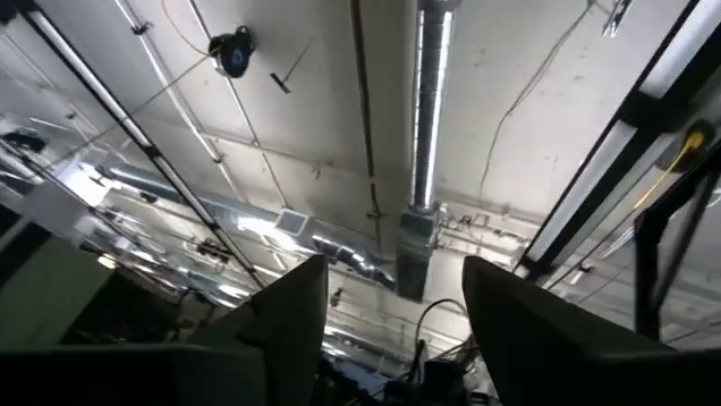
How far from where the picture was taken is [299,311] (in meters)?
0.072

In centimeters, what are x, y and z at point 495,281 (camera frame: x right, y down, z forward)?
(3.2, 1.8, 8.5)

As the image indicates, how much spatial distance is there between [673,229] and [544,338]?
1.050 meters

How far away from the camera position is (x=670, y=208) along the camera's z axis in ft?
2.697

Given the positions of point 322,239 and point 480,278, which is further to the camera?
point 322,239

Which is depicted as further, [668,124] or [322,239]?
[322,239]

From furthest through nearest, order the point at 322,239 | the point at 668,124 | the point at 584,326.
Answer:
the point at 322,239, the point at 668,124, the point at 584,326

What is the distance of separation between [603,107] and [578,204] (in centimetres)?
74.4

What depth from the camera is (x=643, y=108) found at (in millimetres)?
1249

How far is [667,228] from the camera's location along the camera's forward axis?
0.855 meters

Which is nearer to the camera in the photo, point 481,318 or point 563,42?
point 481,318

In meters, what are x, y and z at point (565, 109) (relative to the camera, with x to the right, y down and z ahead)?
(1.191, -0.545, 2.118)

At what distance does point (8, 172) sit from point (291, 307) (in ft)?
18.183

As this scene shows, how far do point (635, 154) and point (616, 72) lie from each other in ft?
2.482

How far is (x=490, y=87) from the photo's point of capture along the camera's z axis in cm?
216.7

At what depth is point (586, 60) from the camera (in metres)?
1.865

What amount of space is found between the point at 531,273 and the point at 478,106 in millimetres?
1107

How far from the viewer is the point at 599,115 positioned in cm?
207.0

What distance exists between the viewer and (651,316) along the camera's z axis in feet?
2.593

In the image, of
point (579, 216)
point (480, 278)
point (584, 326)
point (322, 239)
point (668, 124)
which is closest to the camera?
point (584, 326)

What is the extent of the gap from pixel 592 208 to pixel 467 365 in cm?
136.3

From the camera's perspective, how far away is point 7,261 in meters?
4.123

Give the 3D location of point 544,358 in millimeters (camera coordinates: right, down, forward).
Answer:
(33, 28, 66)
